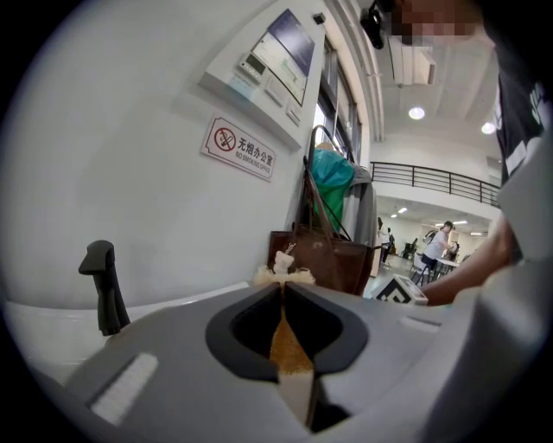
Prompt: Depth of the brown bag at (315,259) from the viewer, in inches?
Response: about 16.4 inches

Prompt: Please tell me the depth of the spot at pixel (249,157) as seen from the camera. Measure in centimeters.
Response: about 37.1 centimeters

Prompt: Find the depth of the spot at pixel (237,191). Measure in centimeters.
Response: about 36.6 centimeters

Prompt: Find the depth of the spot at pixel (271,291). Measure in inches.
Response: about 3.8 inches

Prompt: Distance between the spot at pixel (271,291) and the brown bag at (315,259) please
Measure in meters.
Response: about 0.354 meters

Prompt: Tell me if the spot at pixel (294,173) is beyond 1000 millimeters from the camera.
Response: no

